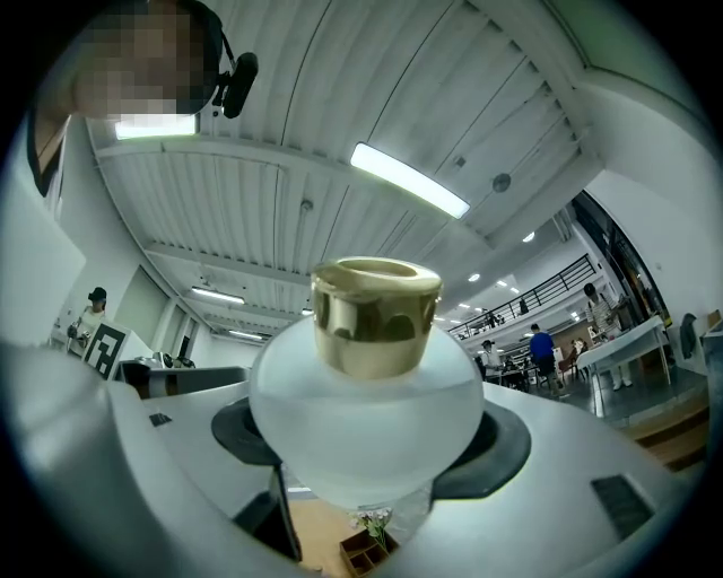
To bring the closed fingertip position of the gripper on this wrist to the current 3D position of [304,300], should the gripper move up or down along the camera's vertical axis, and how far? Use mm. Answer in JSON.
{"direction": "down", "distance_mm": 205}

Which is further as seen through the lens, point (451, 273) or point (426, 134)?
point (451, 273)

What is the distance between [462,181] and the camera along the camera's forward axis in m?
1.486

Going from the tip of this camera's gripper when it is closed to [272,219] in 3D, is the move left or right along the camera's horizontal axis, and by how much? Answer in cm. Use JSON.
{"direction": "left", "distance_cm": 115.2}

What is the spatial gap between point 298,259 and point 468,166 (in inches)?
99.09

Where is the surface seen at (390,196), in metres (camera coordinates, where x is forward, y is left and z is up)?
(1.555, -0.243, 0.918)

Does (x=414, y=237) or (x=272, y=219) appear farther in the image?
(x=414, y=237)

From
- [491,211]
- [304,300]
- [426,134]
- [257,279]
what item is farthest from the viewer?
[304,300]

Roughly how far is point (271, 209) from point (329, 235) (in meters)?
0.787

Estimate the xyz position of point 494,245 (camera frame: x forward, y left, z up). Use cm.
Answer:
(206.6, -184.1, 63.4)

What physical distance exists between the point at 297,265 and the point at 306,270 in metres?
0.176

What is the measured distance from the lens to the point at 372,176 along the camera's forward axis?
1452 mm

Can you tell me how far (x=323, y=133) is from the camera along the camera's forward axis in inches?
44.87

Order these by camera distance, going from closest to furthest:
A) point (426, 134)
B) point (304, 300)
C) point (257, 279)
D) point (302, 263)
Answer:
1. point (426, 134)
2. point (302, 263)
3. point (257, 279)
4. point (304, 300)

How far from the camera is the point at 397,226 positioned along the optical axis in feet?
6.742

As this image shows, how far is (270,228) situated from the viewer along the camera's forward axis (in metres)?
2.006

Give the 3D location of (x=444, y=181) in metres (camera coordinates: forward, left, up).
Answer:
(1.510, -0.822, 1.134)

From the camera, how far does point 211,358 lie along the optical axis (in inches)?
175.38

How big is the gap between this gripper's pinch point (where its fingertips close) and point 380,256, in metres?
2.507

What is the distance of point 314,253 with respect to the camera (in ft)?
8.045

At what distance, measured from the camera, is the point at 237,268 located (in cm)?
240.8

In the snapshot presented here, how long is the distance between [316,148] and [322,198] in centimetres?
52.8

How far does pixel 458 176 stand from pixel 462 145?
13.13 inches

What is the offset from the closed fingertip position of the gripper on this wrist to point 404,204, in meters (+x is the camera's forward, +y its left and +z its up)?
(1.520, -0.412, 0.928)

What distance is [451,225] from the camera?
1.850 metres

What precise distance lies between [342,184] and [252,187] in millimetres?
1010

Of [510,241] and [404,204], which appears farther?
[510,241]
